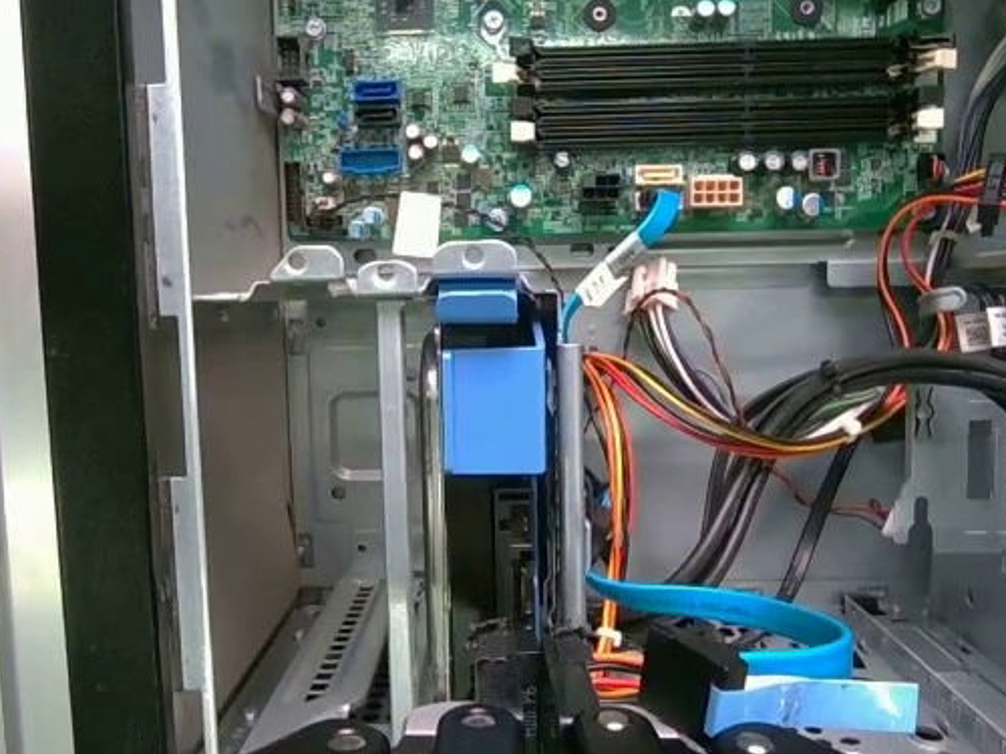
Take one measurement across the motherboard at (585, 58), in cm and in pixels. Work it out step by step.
Real size ≈ 23.6 cm
Opposite edges: (278, 58), (948, 58)
Apparent size = 948 − 278 = 670 px
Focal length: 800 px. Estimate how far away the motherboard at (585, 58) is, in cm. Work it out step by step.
Depth = focal length × real size / apparent size = 800 × 23.6 / 670 = 28.2 cm
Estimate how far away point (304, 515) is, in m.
0.325
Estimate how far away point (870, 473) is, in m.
0.315
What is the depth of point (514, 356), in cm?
16.3
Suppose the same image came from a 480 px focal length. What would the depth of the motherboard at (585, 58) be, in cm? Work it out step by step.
Depth = focal length × real size / apparent size = 480 × 23.6 / 670 = 16.9 cm
